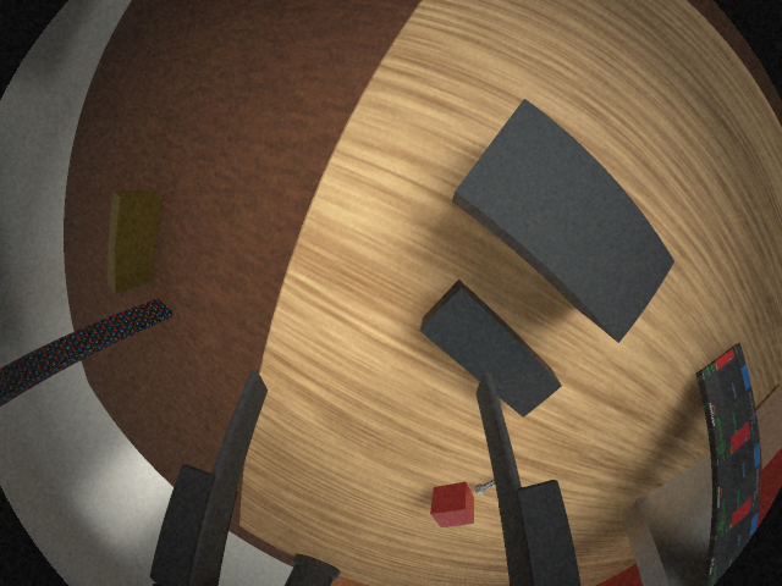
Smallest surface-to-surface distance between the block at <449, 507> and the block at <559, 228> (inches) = 5.9
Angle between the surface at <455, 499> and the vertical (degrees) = 0
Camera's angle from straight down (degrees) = 19
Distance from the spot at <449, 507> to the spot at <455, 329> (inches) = 5.6
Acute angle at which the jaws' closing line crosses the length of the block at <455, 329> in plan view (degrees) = 40
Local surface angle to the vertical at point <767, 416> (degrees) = 45
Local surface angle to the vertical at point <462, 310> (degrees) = 90
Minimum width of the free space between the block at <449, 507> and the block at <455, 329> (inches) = 3.4
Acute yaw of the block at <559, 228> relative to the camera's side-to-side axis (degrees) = 35
